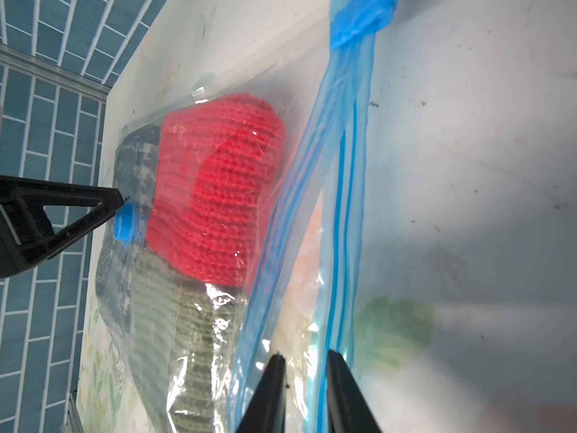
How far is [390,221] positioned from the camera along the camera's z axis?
0.369ft

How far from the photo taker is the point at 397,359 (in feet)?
0.342

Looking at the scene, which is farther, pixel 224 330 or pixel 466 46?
pixel 224 330

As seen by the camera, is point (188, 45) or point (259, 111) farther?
point (188, 45)

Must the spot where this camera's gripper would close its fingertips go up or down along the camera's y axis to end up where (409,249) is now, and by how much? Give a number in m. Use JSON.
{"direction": "up", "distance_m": 0.039}

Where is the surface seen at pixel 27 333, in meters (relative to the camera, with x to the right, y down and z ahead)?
(-0.593, 0.248, 0.573)

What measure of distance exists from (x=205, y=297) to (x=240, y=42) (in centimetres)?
20.4

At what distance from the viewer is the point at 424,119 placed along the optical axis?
0.106 metres

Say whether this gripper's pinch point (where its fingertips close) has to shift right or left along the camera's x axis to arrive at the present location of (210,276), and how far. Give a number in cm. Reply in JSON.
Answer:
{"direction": "left", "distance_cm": 5.0}

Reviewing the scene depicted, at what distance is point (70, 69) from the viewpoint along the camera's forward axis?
24.36 inches

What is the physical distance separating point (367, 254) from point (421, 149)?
0.051 m

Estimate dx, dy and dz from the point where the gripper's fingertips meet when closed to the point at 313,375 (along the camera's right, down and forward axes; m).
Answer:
(0.009, 0.029, 0.039)

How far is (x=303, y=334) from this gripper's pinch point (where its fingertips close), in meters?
0.047

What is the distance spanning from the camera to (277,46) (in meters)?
0.181

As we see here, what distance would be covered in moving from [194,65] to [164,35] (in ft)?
0.477

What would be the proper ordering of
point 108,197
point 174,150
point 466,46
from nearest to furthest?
point 466,46 → point 174,150 → point 108,197

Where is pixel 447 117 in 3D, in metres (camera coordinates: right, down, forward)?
(0.067, -0.039, 0.100)

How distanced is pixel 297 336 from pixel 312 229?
6.0 centimetres

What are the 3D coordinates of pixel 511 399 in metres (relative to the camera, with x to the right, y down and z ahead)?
(0.076, 0.059, 0.078)

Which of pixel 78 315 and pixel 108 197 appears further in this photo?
pixel 78 315

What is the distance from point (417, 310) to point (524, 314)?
34 mm

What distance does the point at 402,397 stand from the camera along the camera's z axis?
10.1cm

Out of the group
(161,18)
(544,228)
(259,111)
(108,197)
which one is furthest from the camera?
(161,18)

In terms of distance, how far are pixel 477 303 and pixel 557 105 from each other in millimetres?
69

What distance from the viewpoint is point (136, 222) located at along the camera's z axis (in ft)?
0.759

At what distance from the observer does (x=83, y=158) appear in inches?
25.68

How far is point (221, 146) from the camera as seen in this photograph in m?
0.140
